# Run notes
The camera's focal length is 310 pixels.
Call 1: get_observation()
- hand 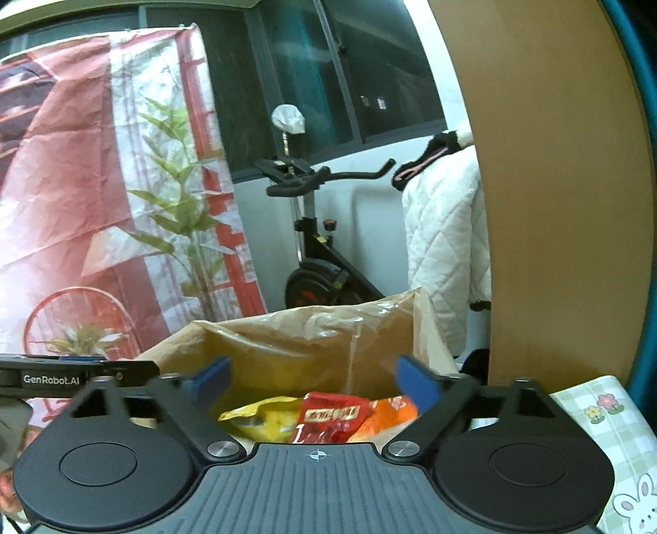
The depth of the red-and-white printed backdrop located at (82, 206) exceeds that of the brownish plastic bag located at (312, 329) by 382 millimetres.
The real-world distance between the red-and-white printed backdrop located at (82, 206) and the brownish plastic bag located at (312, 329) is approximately 907 millimetres.
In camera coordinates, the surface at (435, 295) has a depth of 727 millimetres.
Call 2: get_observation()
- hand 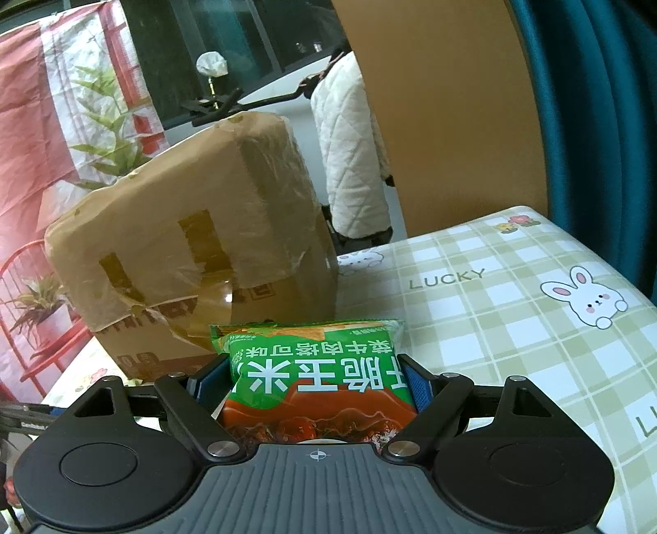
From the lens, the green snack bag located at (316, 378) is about 108 millimetres away.
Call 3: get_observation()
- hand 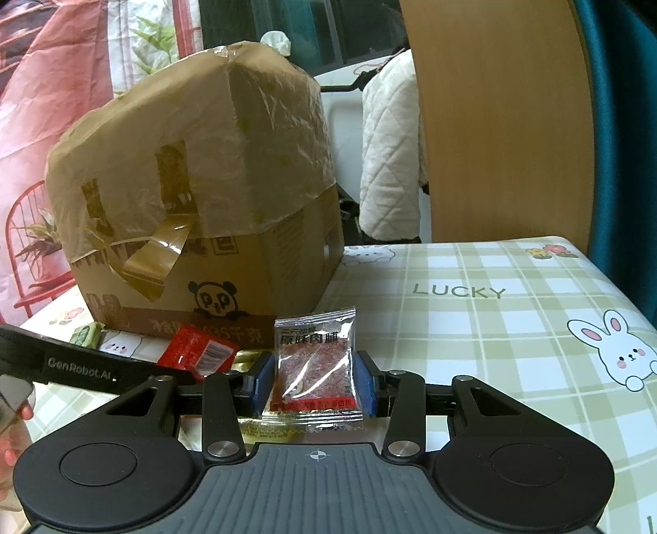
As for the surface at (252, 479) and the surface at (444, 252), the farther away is the surface at (444, 252).
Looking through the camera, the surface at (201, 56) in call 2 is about 1390 millimetres away.
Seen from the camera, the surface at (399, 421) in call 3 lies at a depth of 67 millimetres.
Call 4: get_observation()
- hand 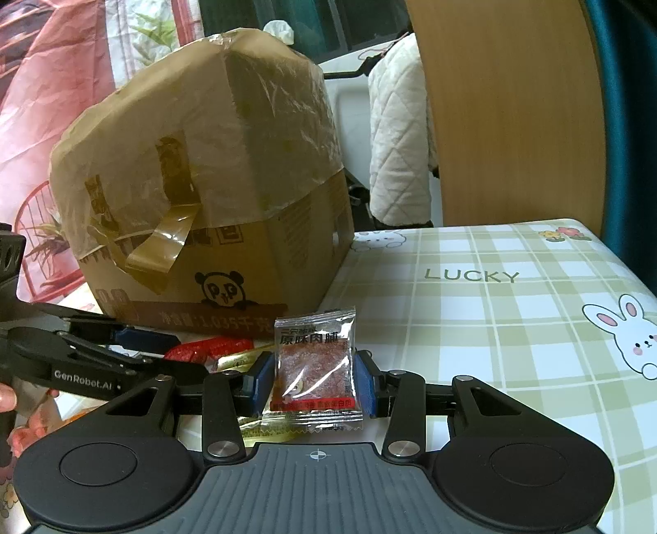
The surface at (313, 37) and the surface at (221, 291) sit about 1844 millimetres from each other.
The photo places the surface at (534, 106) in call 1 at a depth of 327 millimetres.
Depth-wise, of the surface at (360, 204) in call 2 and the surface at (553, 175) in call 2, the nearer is the surface at (553, 175) in call 2.
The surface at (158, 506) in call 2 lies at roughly 37 millimetres from the camera.
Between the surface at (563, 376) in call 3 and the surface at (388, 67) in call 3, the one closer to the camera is the surface at (563, 376) in call 3.
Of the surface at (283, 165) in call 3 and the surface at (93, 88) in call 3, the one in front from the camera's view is the surface at (283, 165) in call 3.
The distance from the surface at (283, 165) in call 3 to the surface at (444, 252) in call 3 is 254 millimetres.
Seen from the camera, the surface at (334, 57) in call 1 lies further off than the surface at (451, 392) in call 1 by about 1281 millimetres.
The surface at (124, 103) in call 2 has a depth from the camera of 881 millimetres.
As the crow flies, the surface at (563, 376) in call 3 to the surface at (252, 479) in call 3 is 216 millimetres.
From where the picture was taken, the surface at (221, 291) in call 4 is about 239 millimetres away.
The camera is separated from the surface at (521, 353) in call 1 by 501 millimetres.
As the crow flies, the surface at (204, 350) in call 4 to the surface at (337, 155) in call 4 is 266 millimetres.
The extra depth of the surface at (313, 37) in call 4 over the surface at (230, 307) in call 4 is 1105 millimetres.
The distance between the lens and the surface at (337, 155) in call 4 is 343 millimetres.
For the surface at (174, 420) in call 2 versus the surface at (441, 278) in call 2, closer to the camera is the surface at (174, 420) in call 2.
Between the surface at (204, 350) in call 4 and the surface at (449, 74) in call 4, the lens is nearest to the surface at (204, 350) in call 4.
